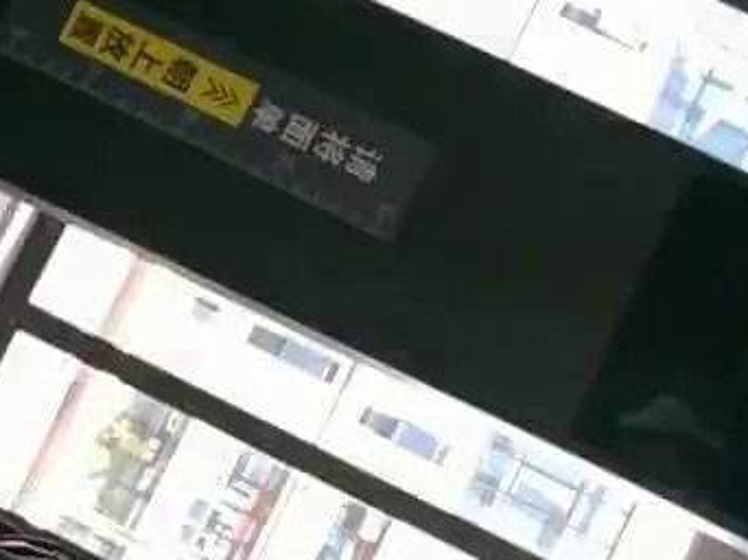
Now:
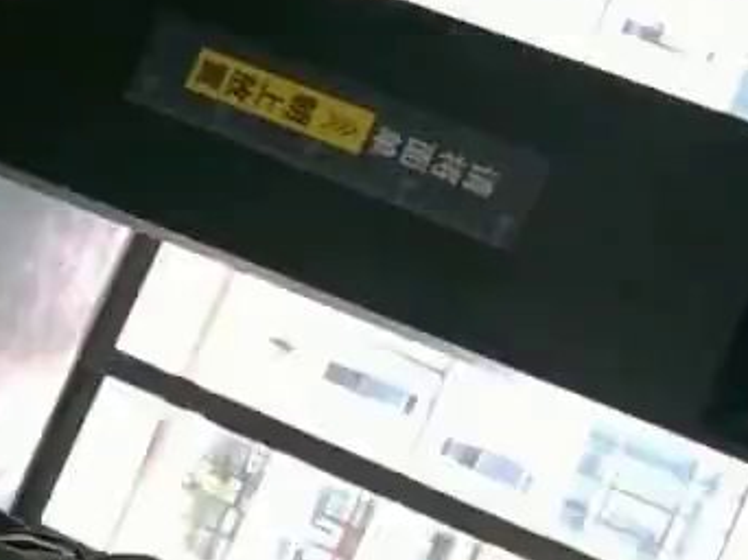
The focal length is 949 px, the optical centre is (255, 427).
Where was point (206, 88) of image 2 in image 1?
[80, 44]
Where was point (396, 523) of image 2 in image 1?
[311, 490]
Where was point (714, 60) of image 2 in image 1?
[646, 49]
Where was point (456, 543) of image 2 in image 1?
[368, 513]
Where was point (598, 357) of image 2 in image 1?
[474, 359]
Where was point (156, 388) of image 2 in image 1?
[68, 345]
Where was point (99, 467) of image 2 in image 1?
[9, 422]
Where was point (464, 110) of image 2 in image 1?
[354, 89]
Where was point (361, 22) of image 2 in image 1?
out of view
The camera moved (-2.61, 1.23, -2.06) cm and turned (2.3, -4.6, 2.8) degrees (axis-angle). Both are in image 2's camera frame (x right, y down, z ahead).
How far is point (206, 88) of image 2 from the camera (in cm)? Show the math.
In image 1: (80, 44)
Lens distortion: small
Corrected for the turn = (80, 44) rotated by (-2.3, 4.6, -2.8) degrees = (143, 99)
Disparity in x = 143 - 206 = -63 px
Pixels from centre = 143 - 255 = -112 px
Depth = (focal length · move right - pixels from centre · move ahead) / disparity = (949 · (-2.61) - (-112) · (-2.06)) / (-63) = (-2476.89 - 230.72) / (-63) = -2707.61 / (-63) = 43.0 cm
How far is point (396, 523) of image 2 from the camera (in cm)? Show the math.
In image 1: (311, 490)
Lens distortion: small
Corrected for the turn = (311, 490) rotated by (-2.3, 4.6, -2.8) degrees = (392, 524)
Disparity in x = 392 - 396 = -4 px, too small to triangulate
Estimated depth ≈ 258.6 cm
